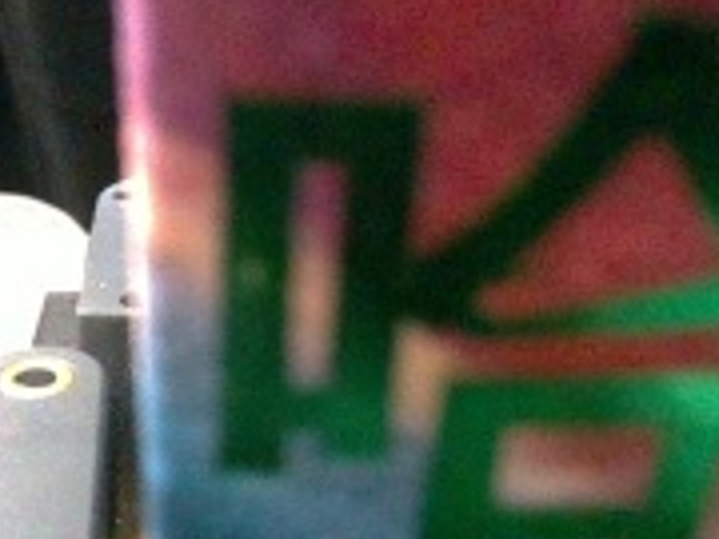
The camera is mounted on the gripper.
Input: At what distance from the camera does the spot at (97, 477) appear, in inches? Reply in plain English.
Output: Looking through the camera, the spot at (97, 477) is about 2.6 inches away.
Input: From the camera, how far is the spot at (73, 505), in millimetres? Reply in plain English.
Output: Looking through the camera, the spot at (73, 505) is about 63 millimetres away.
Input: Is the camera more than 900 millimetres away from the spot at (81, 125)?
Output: yes
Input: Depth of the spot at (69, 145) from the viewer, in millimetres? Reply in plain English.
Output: The distance between the lens and the spot at (69, 145) is 1364 millimetres.
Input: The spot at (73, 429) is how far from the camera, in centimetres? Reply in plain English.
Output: The distance between the lens and the spot at (73, 429) is 7.2 centimetres.
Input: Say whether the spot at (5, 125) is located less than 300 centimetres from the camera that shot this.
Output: yes
